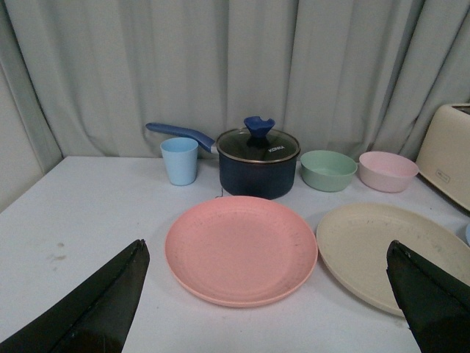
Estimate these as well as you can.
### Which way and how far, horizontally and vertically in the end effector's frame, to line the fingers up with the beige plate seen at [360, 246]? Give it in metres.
The sideways and vertical offset from the gripper's axis to the beige plate seen at [360, 246] is 0.19 m right and 0.25 m down.

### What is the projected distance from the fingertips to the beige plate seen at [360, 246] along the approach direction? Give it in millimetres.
Moving straight along its axis, the tool tip reaches the level of the beige plate seen at [360, 246] after 270 mm.

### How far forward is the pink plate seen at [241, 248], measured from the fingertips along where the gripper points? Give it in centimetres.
Measured along the approach axis, the fingertips are short of the pink plate seen at [241, 248] by 27 cm.

